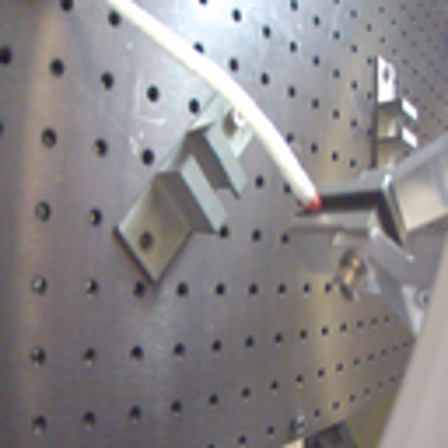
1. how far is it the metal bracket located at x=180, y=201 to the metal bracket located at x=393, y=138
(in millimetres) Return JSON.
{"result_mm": 202}
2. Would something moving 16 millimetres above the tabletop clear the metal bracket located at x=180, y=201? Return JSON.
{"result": false}
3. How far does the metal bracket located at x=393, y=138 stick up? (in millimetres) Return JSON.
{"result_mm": 31}
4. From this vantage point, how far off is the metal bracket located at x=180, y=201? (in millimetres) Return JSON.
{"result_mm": 179}
